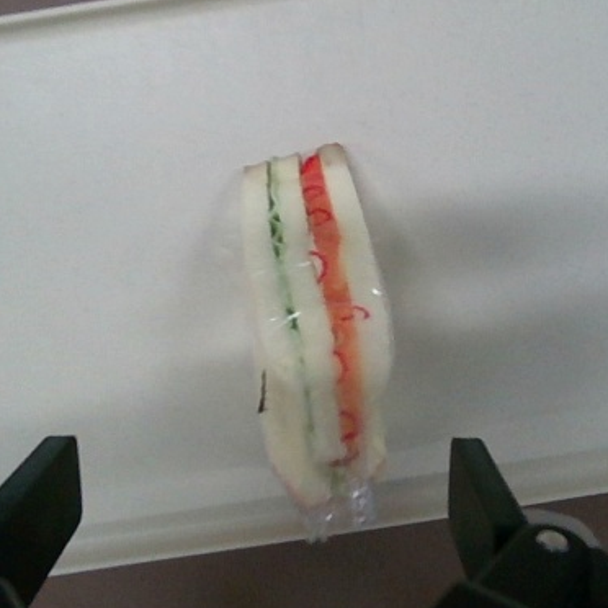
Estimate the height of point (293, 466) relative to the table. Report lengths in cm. 7.3 cm
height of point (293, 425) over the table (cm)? 7.3 cm
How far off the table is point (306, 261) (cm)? 5.2 cm
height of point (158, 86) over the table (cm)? 0.0 cm
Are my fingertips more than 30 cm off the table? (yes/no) no
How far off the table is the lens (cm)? 29.3 cm
